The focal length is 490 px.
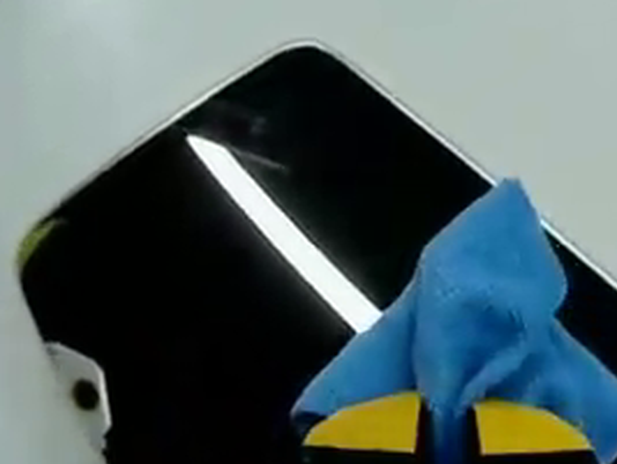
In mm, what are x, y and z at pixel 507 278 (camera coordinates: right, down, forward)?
(47, 12, 110)

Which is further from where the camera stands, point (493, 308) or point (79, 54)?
point (79, 54)

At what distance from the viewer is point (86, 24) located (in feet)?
0.798

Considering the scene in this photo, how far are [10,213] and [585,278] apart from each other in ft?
0.754

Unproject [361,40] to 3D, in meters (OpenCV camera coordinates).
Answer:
(0.022, -0.085, 0.204)

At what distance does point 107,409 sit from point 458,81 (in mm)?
181

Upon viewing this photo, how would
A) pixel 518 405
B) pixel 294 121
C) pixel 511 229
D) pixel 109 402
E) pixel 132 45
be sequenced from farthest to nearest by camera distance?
pixel 132 45
pixel 294 121
pixel 109 402
pixel 511 229
pixel 518 405

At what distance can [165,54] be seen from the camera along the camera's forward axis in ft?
0.715

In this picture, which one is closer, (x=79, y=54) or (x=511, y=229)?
(x=511, y=229)

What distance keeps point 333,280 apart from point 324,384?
0.035m

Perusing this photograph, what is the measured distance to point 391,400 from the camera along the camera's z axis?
0.104 meters

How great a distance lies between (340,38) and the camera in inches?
8.12

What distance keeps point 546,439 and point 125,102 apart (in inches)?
8.09

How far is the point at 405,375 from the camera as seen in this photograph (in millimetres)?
115

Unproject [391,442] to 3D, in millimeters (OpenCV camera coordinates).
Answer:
(14, 40, 86)

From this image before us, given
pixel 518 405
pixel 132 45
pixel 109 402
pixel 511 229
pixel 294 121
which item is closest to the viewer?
pixel 518 405

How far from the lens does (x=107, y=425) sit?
14.1 centimetres

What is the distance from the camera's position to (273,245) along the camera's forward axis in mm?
160

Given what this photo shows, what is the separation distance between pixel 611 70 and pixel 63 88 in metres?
0.266

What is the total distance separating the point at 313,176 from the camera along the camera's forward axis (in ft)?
0.558

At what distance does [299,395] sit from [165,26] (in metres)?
0.190

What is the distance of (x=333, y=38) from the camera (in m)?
0.208

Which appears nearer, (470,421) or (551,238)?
(470,421)
